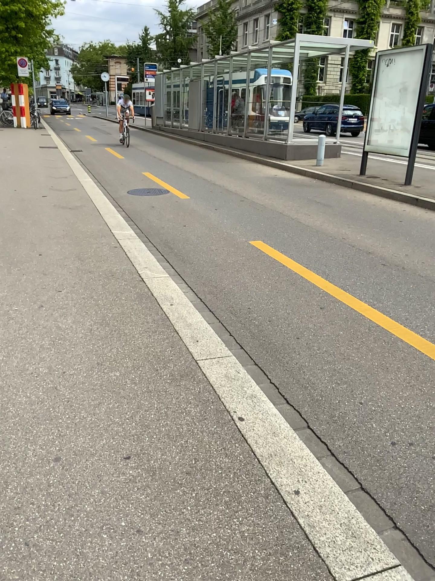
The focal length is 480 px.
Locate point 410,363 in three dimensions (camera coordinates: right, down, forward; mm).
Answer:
(1197, 463, 3006)

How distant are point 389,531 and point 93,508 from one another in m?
1.12

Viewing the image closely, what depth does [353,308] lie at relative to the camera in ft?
12.5

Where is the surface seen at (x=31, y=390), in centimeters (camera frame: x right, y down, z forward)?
(-94, 51, 243)

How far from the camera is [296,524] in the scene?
1.74 m

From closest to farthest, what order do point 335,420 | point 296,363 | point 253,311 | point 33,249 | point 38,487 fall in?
1. point 38,487
2. point 335,420
3. point 296,363
4. point 253,311
5. point 33,249

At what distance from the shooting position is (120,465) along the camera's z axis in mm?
1964

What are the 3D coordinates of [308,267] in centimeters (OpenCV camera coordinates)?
(89, -21, 477)

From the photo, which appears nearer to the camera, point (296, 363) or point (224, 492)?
point (224, 492)

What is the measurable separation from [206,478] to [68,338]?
145 centimetres

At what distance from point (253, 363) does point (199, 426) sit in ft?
2.86

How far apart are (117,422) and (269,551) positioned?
92 centimetres

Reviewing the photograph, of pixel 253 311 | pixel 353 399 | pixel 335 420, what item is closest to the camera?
pixel 335 420

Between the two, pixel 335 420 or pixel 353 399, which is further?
pixel 353 399

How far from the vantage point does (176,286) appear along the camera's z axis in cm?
411

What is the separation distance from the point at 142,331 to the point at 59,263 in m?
1.59

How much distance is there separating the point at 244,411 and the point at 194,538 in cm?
80

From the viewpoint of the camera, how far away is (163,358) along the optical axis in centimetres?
282

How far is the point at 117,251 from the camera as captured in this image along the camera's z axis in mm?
4777

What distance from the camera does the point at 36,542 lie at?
5.27 ft

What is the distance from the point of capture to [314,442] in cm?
232

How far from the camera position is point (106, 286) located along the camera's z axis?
153 inches

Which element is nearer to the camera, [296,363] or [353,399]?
[353,399]
